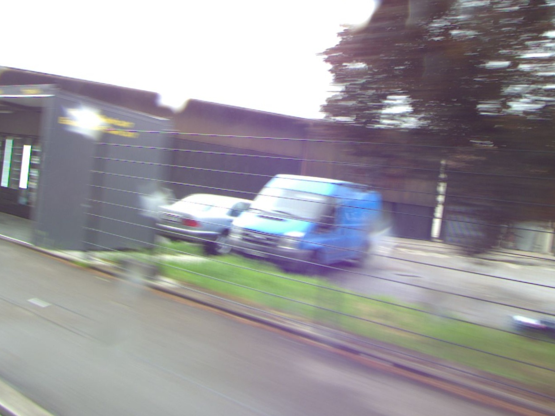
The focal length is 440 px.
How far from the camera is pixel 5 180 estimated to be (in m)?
12.4

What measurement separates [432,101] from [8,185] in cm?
1230

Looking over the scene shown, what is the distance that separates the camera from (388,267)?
43.5 feet

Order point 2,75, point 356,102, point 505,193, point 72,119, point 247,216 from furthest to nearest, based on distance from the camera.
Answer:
point 2,75 > point 247,216 > point 72,119 > point 356,102 > point 505,193

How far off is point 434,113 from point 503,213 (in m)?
1.25

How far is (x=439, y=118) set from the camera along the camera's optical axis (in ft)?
14.9

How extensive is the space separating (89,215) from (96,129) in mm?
1461

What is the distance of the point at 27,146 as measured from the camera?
34.1ft

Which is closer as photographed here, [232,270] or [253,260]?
[232,270]

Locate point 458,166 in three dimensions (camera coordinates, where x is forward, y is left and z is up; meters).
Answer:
(4.98, -2.08, 0.46)

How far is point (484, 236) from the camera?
17.1 feet

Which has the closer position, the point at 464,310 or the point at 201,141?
the point at 464,310

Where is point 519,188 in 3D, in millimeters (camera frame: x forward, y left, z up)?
(4215, -2368, 183)

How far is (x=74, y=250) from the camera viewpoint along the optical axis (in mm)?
7743

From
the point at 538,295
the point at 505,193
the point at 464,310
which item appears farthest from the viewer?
the point at 538,295

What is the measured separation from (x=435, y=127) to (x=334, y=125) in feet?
5.39

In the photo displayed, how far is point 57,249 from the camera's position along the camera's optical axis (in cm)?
747

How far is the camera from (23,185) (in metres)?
12.8

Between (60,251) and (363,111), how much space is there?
543 cm

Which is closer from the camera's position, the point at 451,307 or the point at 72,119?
the point at 72,119

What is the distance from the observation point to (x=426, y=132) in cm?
482

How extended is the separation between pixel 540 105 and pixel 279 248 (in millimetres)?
5753

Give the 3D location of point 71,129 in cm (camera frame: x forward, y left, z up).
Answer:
(740, 338, 125)
